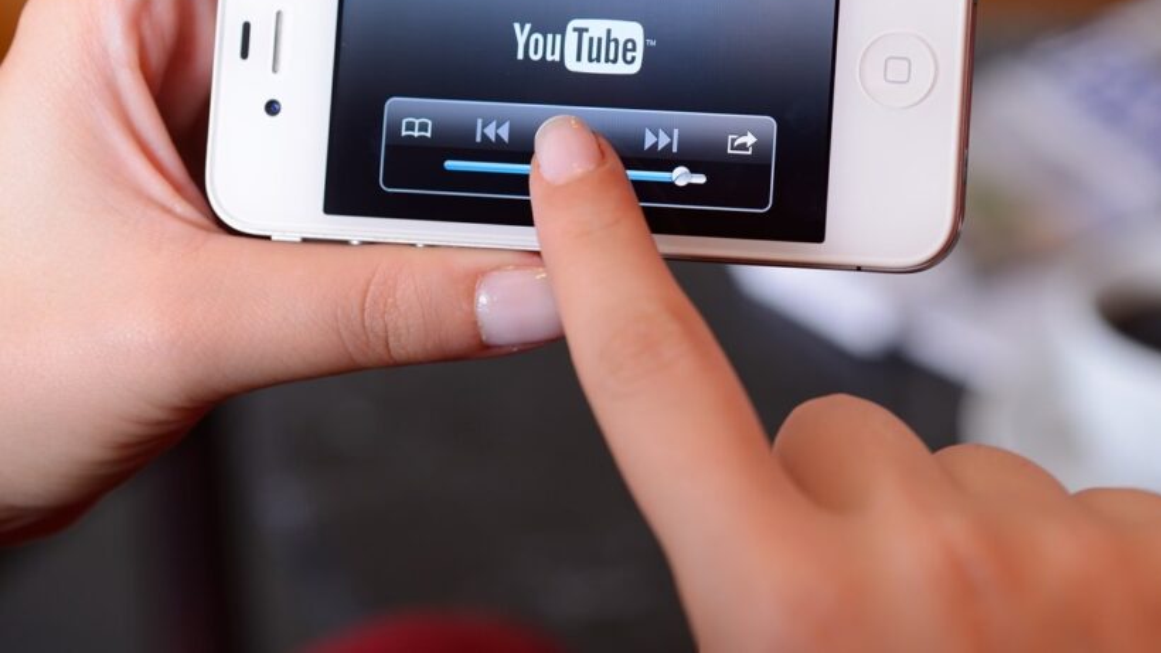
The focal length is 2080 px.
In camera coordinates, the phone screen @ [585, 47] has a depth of 338 millimetres.
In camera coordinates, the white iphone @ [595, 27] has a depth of 338 millimetres.
